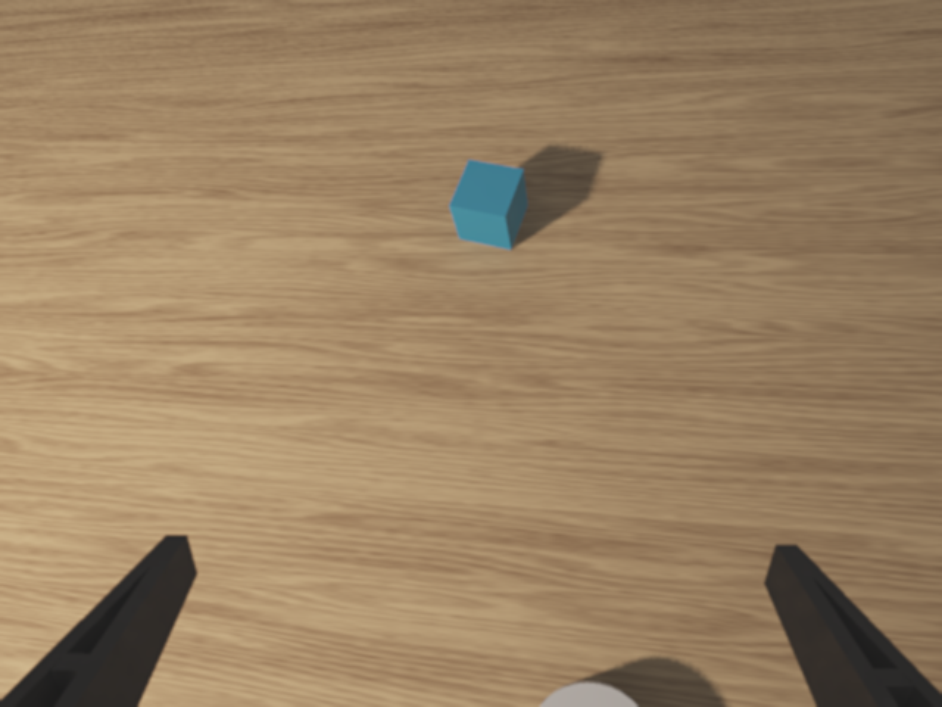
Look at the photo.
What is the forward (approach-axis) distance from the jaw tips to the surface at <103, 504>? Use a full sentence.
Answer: The forward distance from the fingertips along the gripper's axis to the surface at <103, 504> is 6.5 in.
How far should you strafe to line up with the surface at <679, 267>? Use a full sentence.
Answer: Seen from the wrist camera, the surface at <679, 267> is offset from the fingertips by 3.9 in to the right.
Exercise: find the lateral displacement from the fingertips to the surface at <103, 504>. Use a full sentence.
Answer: Compared with the fingertips, the surface at <103, 504> sits off to the side by 7.4 in to the left.
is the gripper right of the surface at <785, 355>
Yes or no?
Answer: No.
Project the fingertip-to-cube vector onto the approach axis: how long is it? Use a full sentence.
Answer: Along the gripper's pointing direction, the cube lies ahead of the fingertips by 9.4 in.
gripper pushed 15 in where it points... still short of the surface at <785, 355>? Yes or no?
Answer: No.
